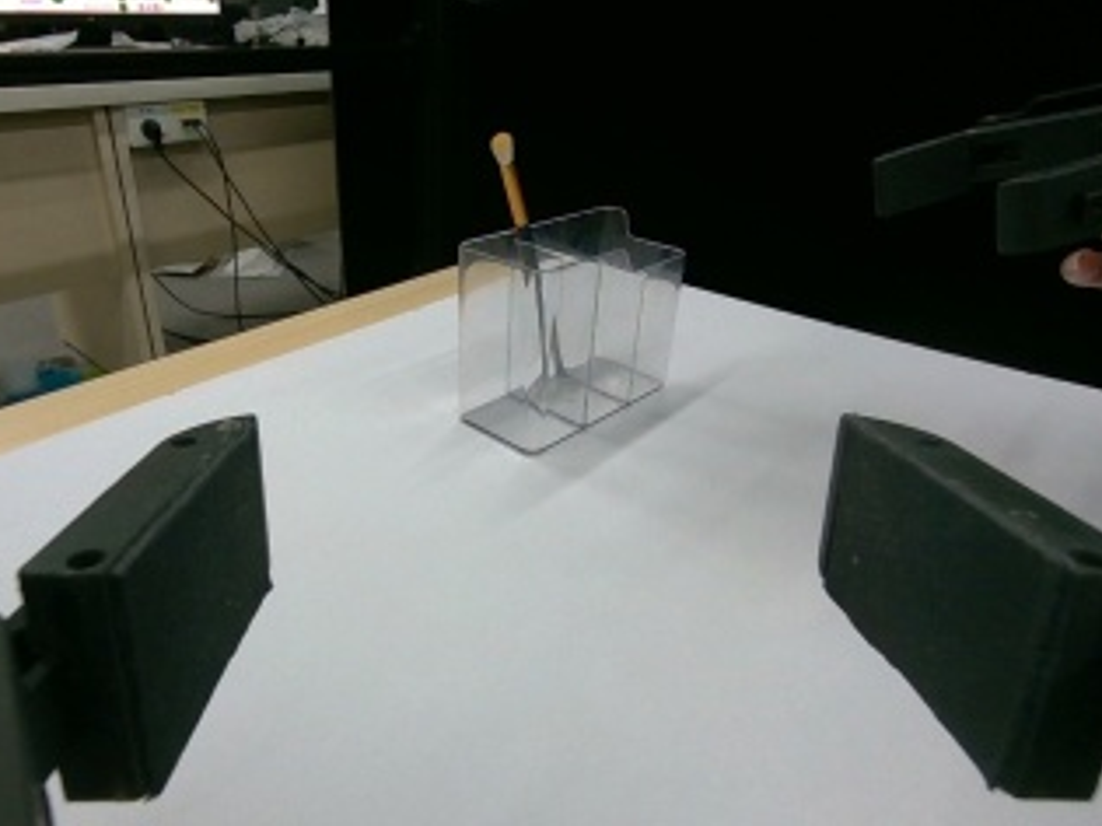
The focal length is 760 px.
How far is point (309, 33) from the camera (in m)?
1.833
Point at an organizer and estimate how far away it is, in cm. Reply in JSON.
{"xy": [568, 327], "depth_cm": 37.8}
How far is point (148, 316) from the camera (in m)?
1.639
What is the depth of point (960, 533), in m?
0.076
